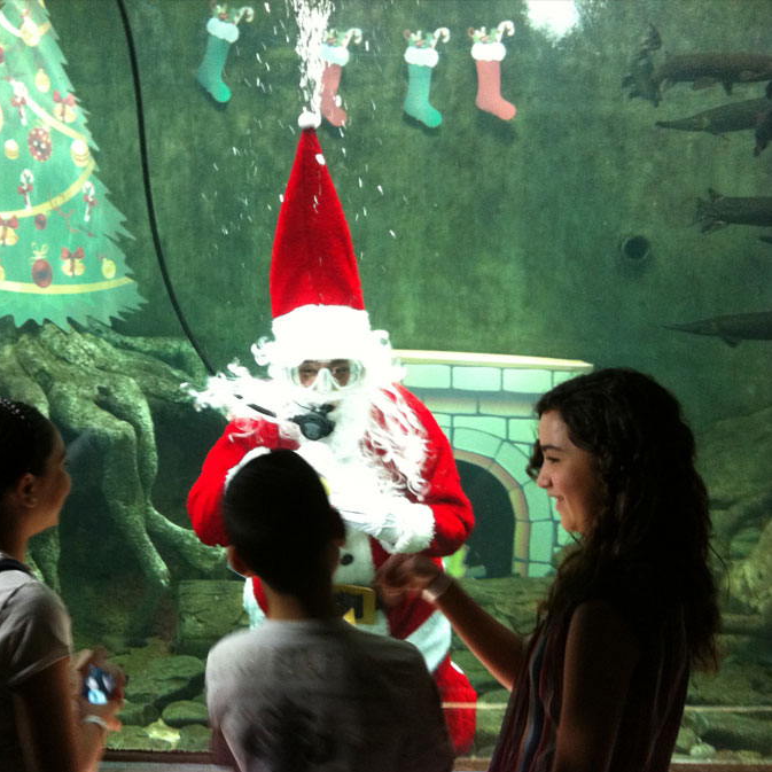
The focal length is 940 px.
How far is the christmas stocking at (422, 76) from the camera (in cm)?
307.2
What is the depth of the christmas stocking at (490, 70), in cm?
308.8
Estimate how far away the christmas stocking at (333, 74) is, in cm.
306.1
